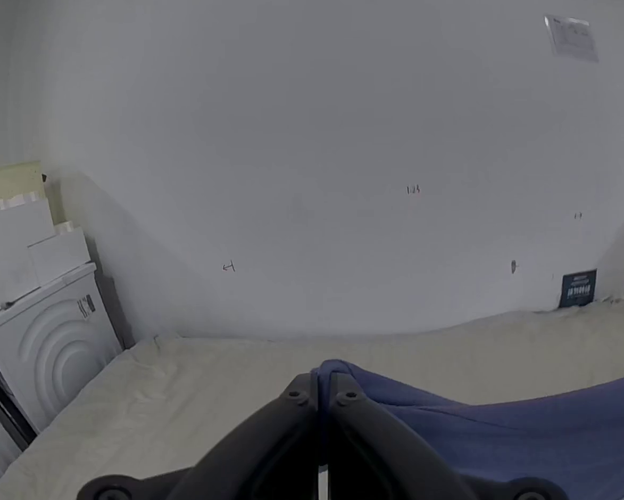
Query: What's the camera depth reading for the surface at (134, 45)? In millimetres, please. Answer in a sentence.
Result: The surface at (134, 45) has a depth from the camera of 857mm.
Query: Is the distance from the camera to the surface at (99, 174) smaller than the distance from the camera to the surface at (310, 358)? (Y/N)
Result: N
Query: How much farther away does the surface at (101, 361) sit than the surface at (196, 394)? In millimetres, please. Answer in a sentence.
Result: The difference in camera distance, the surface at (101, 361) minus the surface at (196, 394), is 233mm.
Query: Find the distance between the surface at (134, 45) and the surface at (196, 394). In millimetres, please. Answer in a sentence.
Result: The estimated distance from the surface at (196, 394) to the surface at (134, 45) is 1248mm.
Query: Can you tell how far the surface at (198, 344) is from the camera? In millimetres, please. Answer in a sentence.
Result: The estimated depth of the surface at (198, 344) from the camera is 1011mm.
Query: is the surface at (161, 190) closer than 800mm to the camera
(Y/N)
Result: N
